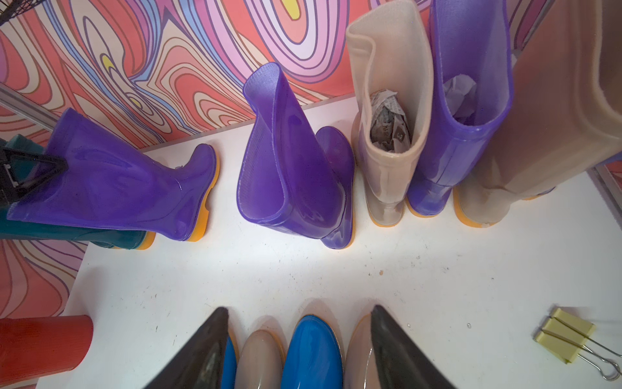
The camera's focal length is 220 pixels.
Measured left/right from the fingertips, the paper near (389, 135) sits 10 cm right.
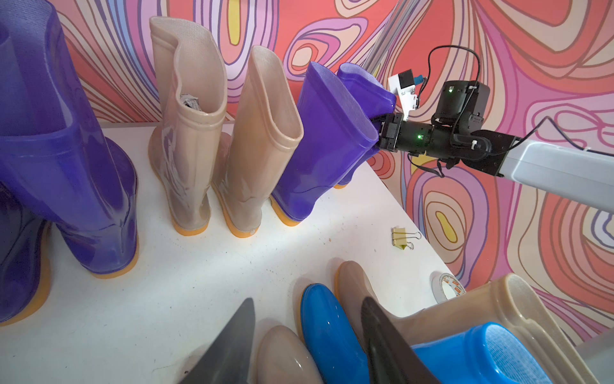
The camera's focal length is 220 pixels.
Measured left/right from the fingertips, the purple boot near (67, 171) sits 16 cm left.
